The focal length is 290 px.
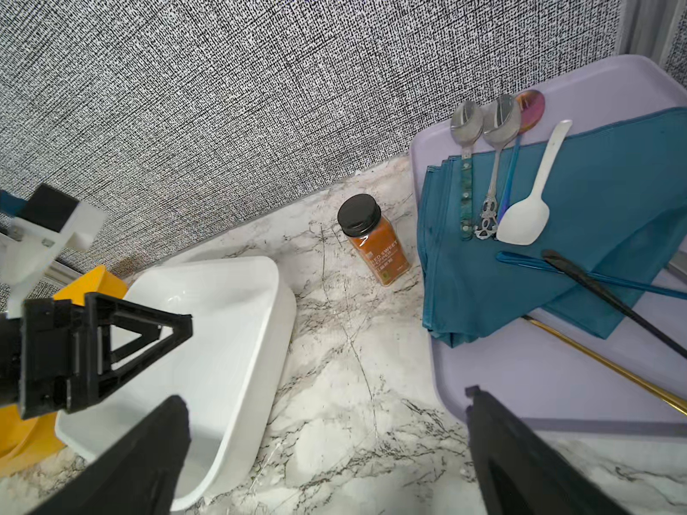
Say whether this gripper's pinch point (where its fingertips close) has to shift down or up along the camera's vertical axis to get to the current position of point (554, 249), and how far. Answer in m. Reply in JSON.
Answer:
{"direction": "up", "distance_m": 0.056}

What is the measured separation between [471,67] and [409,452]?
461mm

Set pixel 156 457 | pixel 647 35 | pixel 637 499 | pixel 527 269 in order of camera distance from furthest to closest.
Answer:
pixel 647 35 → pixel 527 269 → pixel 637 499 → pixel 156 457

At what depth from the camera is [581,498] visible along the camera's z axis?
61mm

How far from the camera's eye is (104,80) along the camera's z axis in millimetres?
421

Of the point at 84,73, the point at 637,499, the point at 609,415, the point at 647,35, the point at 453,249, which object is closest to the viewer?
the point at 637,499

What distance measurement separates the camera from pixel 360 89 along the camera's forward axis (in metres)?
0.440

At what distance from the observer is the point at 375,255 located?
0.312 meters

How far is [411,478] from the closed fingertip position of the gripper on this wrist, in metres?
0.207

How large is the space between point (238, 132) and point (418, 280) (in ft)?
1.255

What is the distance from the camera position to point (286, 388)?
34.5 cm

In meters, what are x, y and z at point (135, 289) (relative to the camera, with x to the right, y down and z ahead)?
(-0.326, 0.046, 0.430)

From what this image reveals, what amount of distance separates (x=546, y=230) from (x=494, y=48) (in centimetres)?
26.6

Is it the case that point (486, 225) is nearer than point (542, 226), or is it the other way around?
point (542, 226)

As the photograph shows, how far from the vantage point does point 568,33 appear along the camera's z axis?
0.393 meters

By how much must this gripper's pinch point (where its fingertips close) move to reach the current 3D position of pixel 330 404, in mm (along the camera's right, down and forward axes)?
(-9, 99, 216)

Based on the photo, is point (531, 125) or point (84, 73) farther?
point (84, 73)

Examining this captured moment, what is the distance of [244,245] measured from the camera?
0.547 m

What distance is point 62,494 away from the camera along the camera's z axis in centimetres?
5.8

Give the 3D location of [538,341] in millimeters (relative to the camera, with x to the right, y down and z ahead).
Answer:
(167, 67, 261)

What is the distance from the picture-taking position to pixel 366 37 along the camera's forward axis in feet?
1.286

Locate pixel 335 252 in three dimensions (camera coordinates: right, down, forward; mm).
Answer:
(-14, -8, 430)

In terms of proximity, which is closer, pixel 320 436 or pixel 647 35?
pixel 320 436

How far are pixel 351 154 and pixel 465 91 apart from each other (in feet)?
0.638

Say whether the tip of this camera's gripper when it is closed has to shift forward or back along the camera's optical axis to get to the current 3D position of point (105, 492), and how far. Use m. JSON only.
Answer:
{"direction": "back", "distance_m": 0.035}

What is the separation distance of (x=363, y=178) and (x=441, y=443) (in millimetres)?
365

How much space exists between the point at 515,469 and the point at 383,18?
0.457 metres
